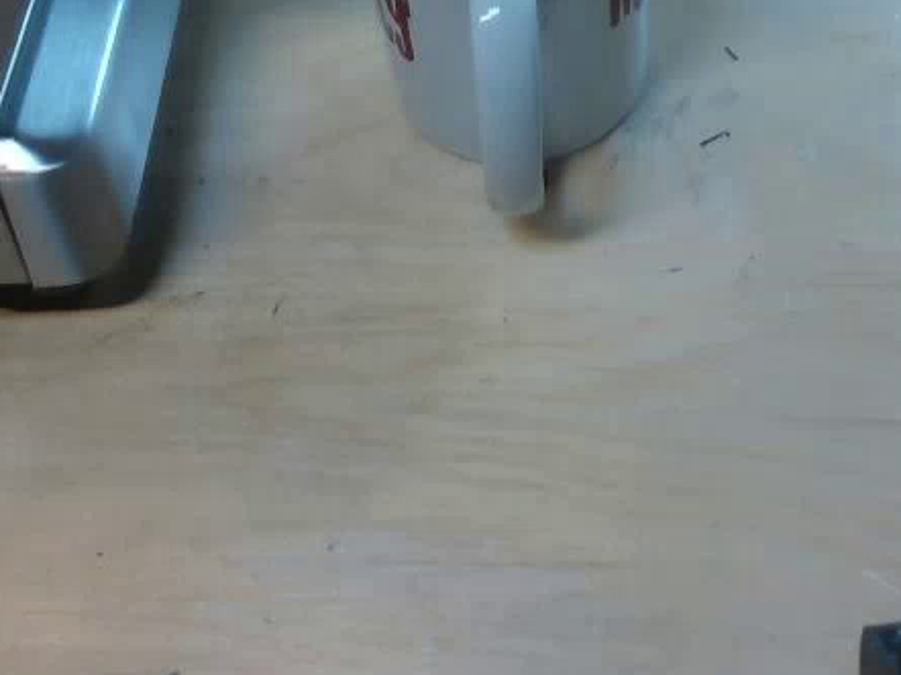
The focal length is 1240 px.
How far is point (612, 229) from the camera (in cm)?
36.6
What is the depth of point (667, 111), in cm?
39.0
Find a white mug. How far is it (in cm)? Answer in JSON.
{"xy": [518, 45], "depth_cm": 30.7}
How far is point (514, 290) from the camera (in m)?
0.358
